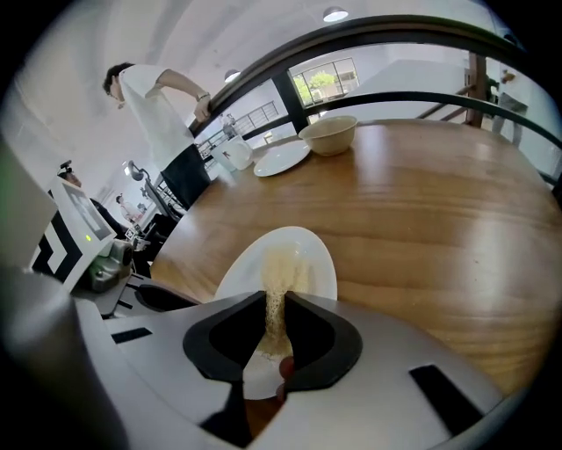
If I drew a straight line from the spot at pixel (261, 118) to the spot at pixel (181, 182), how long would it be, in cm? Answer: 391.1 cm
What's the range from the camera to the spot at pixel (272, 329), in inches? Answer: 3.7 in
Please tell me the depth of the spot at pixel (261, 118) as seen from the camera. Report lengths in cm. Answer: 328.1 cm
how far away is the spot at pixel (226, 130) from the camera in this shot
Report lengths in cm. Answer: 317.9 cm
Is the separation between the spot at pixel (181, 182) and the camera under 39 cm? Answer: nope
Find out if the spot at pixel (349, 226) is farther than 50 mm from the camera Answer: yep
